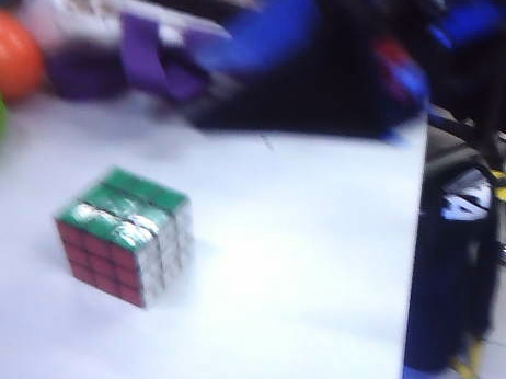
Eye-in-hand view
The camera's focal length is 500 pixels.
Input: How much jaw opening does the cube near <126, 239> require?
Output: 0.086 m
